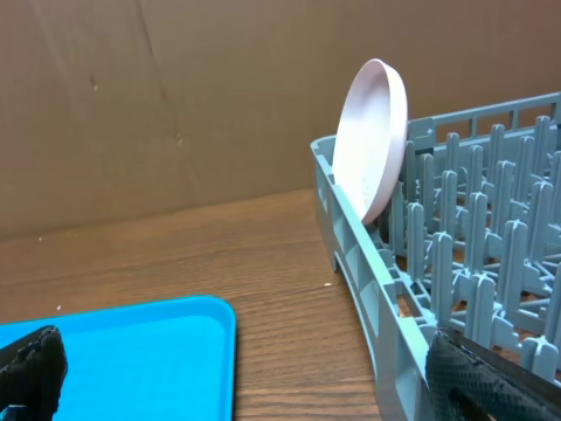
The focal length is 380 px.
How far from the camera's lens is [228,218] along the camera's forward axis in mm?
597

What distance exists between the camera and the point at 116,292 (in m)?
0.455

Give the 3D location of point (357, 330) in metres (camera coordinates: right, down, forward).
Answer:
(0.067, 0.107, 0.346)

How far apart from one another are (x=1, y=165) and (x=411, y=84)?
2.223 ft

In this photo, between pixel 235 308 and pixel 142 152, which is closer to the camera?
pixel 235 308

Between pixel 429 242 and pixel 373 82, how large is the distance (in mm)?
186

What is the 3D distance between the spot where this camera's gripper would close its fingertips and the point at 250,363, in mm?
254

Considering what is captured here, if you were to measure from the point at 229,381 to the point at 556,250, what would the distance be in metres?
0.329

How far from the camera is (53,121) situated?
0.566 m

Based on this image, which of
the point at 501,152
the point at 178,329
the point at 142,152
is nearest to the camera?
the point at 178,329

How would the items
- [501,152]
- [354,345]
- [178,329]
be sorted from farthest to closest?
1. [501,152]
2. [178,329]
3. [354,345]

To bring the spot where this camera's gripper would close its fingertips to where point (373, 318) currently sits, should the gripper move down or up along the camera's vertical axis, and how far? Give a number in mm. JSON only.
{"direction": "down", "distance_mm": 40}

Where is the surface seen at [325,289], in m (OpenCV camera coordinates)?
(0.046, 0.083, 0.403)

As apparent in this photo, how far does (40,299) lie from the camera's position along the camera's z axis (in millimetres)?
464

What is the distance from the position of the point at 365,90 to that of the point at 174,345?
35.2cm

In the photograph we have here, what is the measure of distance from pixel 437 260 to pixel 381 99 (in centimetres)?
20.7

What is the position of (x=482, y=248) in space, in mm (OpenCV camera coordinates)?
(182, 35, 362)

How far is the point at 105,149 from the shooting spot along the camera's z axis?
0.590 meters

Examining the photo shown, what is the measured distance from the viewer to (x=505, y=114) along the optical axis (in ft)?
1.760

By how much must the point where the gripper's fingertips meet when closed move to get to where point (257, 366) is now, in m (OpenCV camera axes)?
(-0.011, 0.099, 0.229)

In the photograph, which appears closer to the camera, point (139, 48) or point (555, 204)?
point (555, 204)

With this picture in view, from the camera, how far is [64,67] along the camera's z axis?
532mm

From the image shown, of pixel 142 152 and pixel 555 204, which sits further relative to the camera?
pixel 142 152

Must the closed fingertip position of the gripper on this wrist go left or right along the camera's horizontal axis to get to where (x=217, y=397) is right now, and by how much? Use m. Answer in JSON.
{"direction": "left", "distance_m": 0.041}

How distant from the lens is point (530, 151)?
1.616 ft

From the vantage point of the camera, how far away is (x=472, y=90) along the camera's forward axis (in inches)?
23.19

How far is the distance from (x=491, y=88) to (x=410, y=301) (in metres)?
0.411
